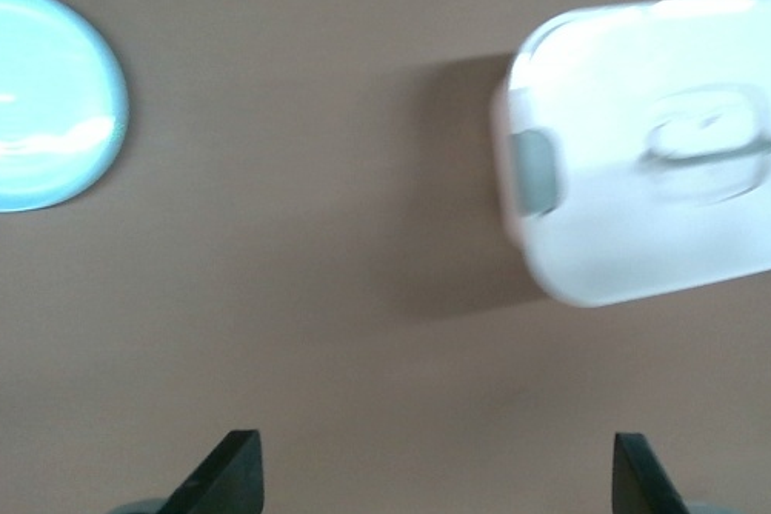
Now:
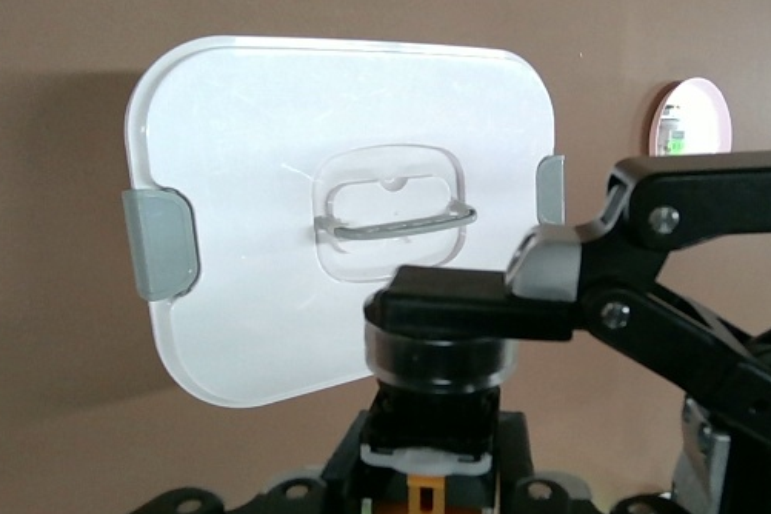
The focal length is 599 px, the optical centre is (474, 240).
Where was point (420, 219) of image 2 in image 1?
[731, 149]
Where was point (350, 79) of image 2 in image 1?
[671, 32]
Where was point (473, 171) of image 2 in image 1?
out of view
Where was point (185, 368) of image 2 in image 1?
[546, 271]
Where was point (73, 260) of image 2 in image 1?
[449, 201]
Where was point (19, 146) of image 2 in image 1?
[417, 117]
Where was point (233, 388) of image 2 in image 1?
[585, 287]
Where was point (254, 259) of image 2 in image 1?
[600, 184]
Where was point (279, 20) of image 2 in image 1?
out of view
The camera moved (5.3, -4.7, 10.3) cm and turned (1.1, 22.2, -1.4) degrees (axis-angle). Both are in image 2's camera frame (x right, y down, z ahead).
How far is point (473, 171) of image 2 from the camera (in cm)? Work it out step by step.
In image 1: out of view, so can't triangulate
Estimated depth ≈ 47.6 cm
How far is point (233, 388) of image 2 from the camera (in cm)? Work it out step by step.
In image 1: (585, 287)
Lens distortion: small
Corrected for the turn = (585, 287) rotated by (-1.1, -22.2, 1.4) degrees = (349, 299)
Parallax in x = 349 - 233 = 116 px
Pixels from centre = 349 - 474 = -125 px
Depth = (focal length · move right - pixels from centre · move ahead) / parallax = (599 · 5.3 - (-125) · 10.3) / 116 = (3174.7 - (-1287.5)) / 116 = 4462.2 / 116 = 38.5 cm
